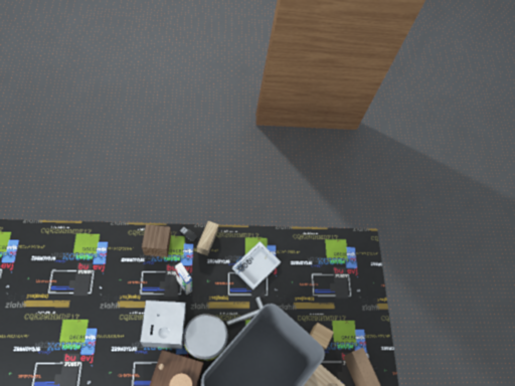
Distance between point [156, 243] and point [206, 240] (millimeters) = 105 mm
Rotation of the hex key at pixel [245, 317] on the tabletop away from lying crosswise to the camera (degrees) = 22 deg
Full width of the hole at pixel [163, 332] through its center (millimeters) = 21 mm
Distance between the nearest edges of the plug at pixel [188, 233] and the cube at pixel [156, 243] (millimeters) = 21 mm
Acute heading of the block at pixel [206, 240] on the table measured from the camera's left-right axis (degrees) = 71 deg
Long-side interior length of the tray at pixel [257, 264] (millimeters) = 73 mm
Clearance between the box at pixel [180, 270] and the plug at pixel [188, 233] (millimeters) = 78 mm
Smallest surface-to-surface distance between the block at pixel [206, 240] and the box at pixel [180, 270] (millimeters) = 63 mm
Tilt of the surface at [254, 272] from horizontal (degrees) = 1 deg
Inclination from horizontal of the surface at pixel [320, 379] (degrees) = 0 deg
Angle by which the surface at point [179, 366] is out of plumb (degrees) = 90 deg
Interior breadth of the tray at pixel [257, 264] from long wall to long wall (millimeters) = 54 mm
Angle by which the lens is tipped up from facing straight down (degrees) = 27 deg
